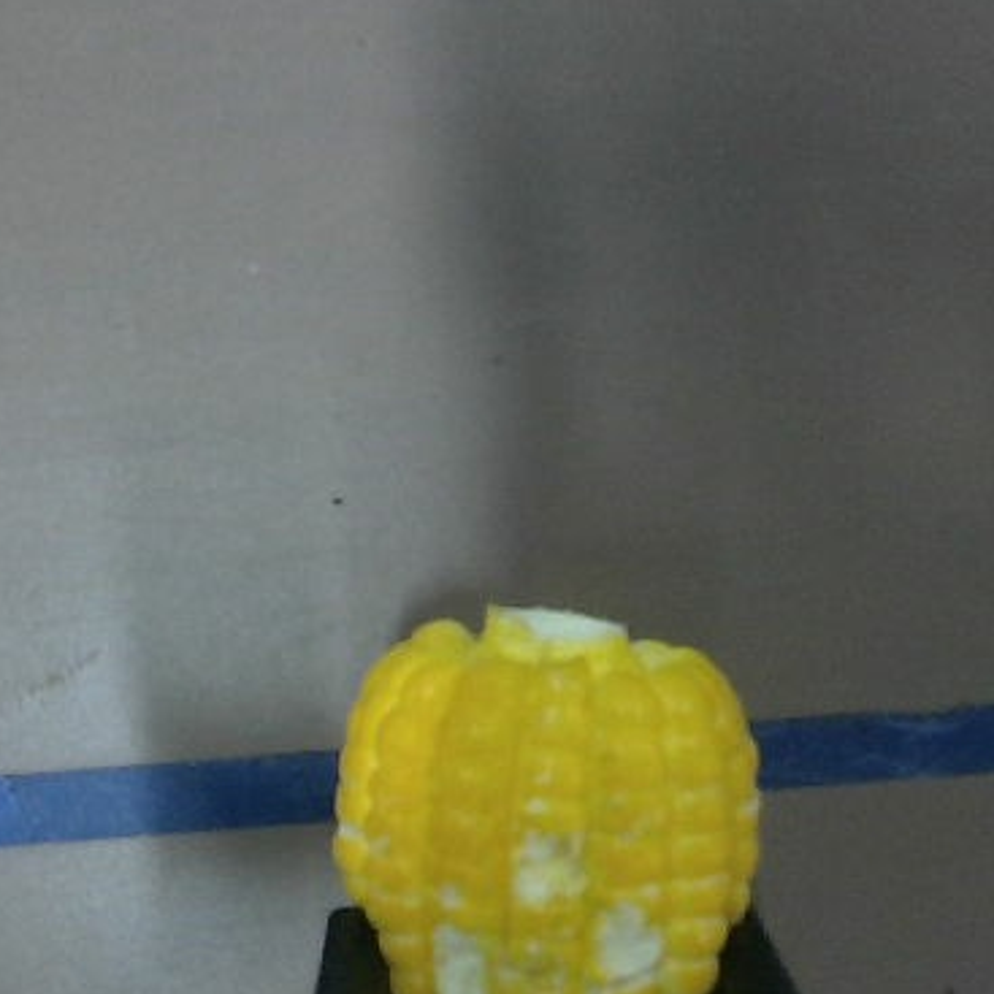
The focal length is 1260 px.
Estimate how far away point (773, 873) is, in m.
0.18
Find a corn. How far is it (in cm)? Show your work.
Position in the image: (551, 773)
Edge pixels: (350, 893), (746, 893)
Span in pixels = 746 - 350 = 396 px
Actual span ≈ 4.3 cm
Distance = focal length × actual span / span in pixels = 1260 × 4.3 / 396 = 13.7 cm
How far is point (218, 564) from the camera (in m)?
0.17
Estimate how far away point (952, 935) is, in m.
0.18
